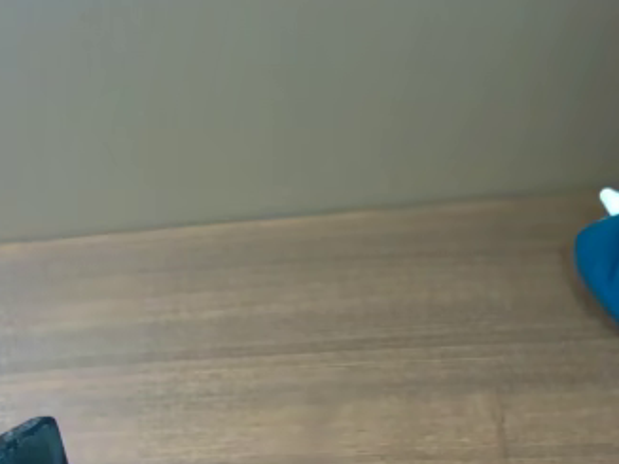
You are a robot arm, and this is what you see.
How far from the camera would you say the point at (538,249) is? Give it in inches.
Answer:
Close to 20.1 inches.
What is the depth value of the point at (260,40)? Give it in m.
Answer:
Around 0.562 metres.
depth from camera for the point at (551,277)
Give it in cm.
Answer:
The point at (551,277) sits about 46.8 centimetres away.
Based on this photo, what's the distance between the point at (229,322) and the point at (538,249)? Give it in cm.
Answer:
That's roughly 26.4 centimetres.
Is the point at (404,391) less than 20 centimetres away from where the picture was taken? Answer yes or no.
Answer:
no
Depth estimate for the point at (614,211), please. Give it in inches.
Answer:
Roughly 19.7 inches.
